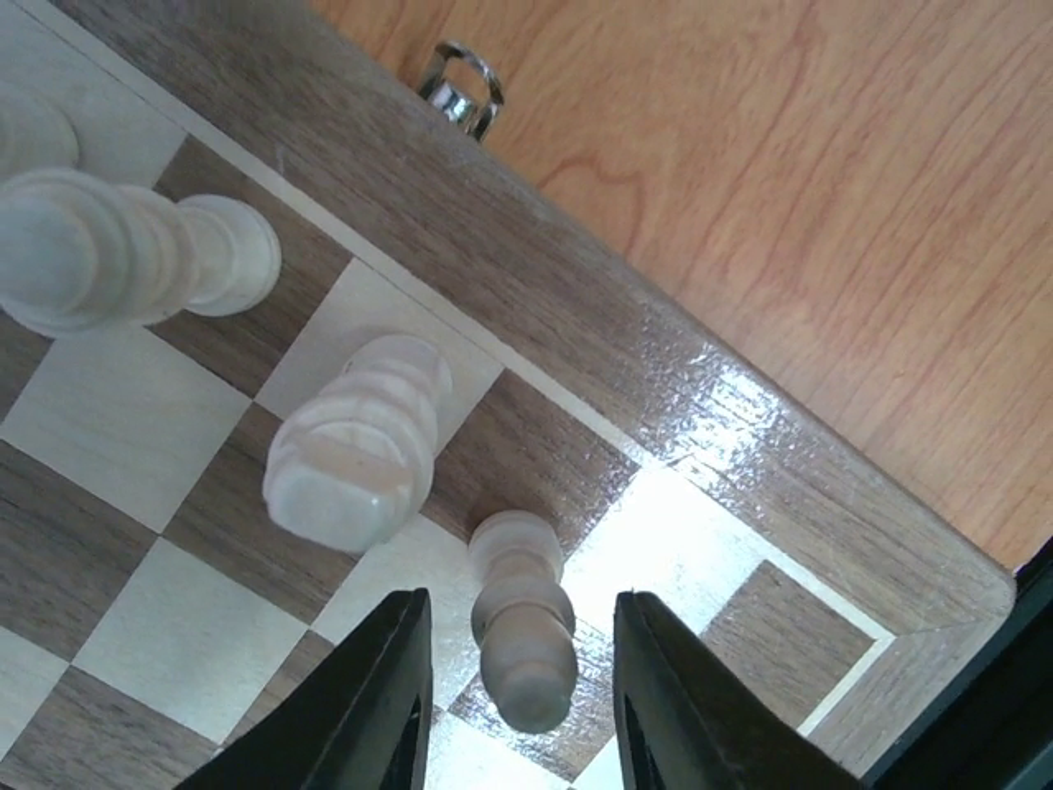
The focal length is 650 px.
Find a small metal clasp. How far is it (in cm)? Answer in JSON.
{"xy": [436, 91], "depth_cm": 10.9}
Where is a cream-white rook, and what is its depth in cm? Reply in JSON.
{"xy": [96, 254], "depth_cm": 5.7}
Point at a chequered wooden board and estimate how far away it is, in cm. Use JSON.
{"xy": [166, 616], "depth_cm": 11.4}
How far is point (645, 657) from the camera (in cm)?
7.4
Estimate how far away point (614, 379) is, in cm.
11.1
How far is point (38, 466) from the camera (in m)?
0.107
